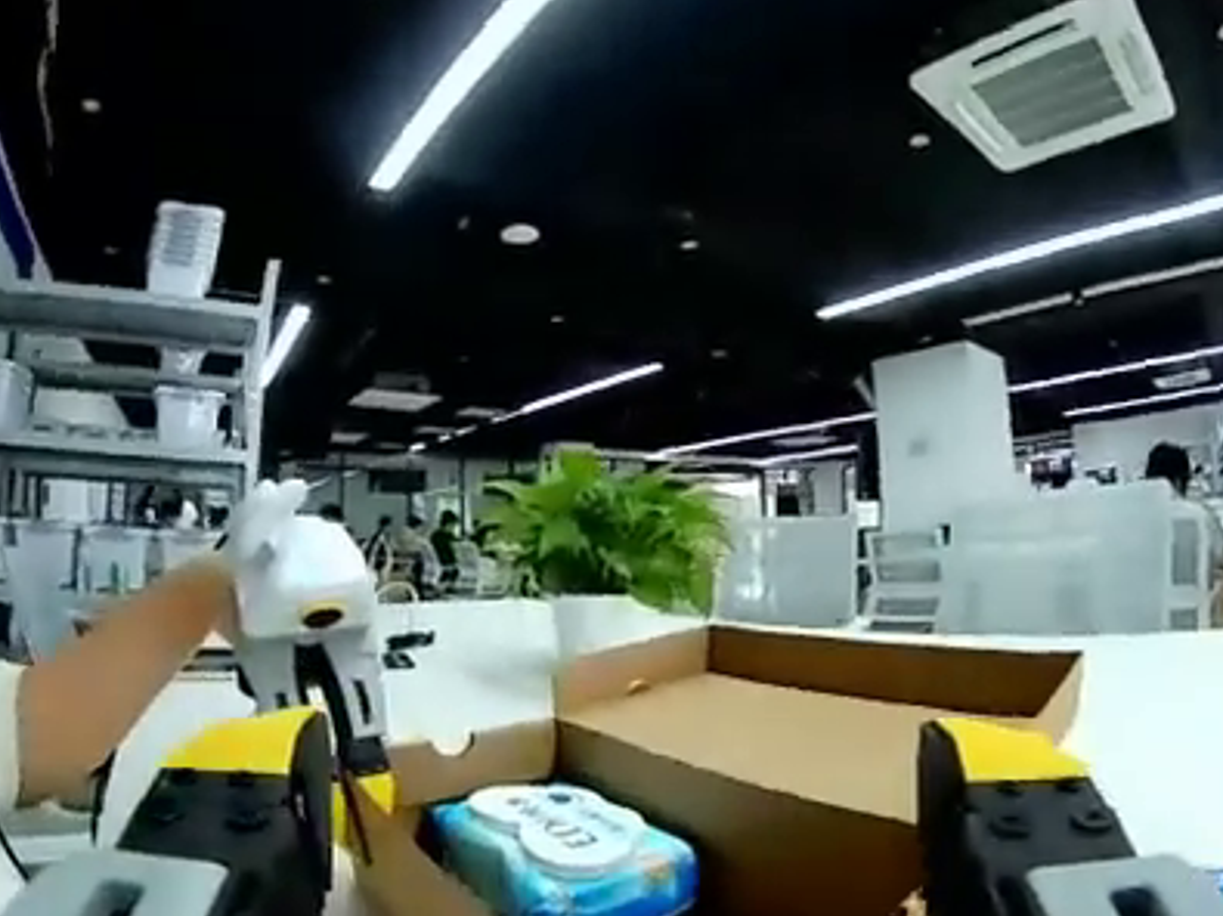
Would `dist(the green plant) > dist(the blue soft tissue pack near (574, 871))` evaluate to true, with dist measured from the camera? yes
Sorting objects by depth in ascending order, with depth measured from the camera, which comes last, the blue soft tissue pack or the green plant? the green plant
